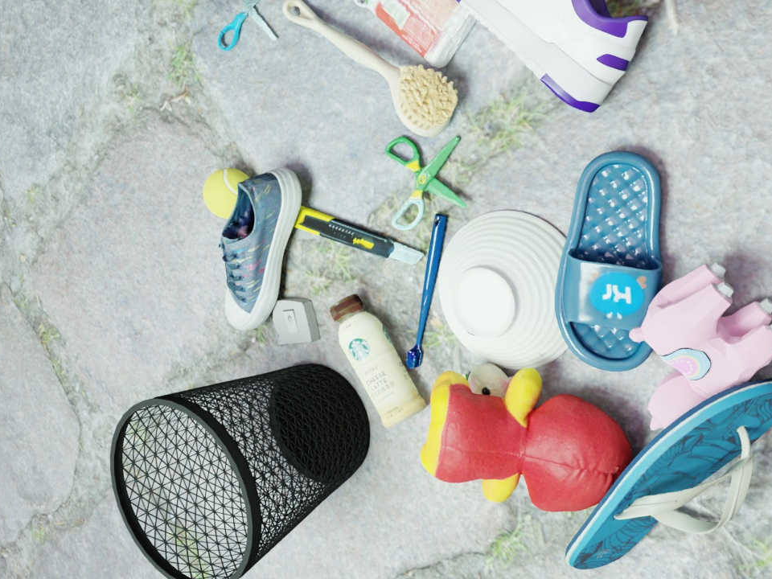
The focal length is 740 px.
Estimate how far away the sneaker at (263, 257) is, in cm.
93.2
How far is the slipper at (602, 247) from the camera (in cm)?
70.7
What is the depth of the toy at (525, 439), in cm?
75.5
